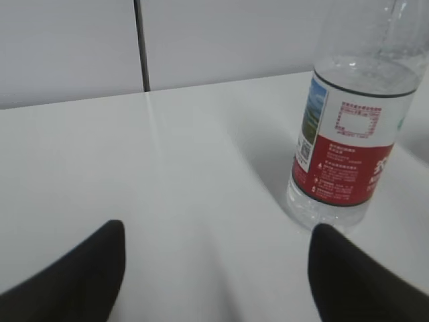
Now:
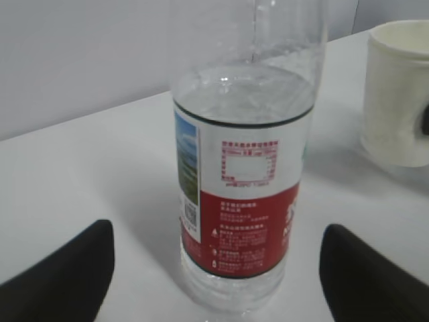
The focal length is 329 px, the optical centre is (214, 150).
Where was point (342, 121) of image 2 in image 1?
out of view
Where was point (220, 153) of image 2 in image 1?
[338, 110]
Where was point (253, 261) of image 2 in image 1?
[342, 194]
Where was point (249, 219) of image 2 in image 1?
[347, 161]
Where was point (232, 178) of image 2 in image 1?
[343, 128]
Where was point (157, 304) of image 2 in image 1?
[264, 212]
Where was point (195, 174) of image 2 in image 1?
[317, 123]
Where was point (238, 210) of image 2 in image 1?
[341, 152]
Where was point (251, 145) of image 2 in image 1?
[361, 107]
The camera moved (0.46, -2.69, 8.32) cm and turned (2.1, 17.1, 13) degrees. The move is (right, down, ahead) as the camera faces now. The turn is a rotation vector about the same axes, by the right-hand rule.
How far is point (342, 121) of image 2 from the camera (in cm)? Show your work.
Same point in image 1: out of view, so can't triangulate
Depth ≈ 37.6 cm
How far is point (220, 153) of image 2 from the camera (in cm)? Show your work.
Same point in image 1: (338, 110)
Lens distortion: small
With the camera's turn undone = (338, 110) rotated by (-2.1, -17.1, -13) degrees = (225, 110)
Disparity in y = 110 - 153 = -43 px
Pixels from centre = 110 - 150 = -40 px
Depth = (focal length × move down - pixels from centre × move ahead) / disparity = (329 × (-2.69) - (-40) × 8.32) / (-43) = (-885.01 - (-332.8)) / (-43) = -552.21 / (-43) = 12.8 cm
